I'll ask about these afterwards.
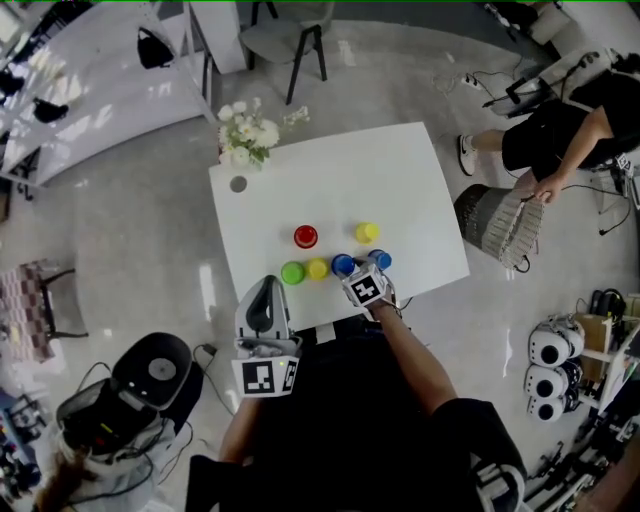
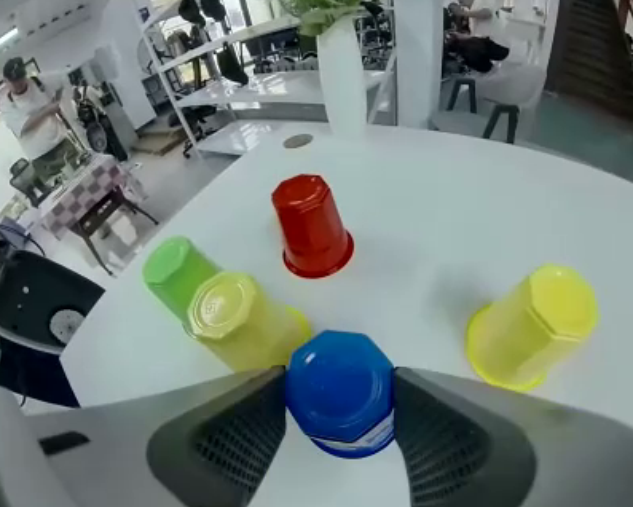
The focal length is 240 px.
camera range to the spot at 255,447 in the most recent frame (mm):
85
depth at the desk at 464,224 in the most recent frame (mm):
234
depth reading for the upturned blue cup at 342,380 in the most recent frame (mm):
99
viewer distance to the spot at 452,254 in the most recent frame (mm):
214
